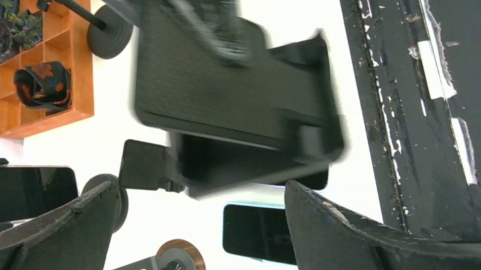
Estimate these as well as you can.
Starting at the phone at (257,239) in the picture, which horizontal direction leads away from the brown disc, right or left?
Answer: Right
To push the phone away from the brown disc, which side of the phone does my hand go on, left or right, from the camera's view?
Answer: Left
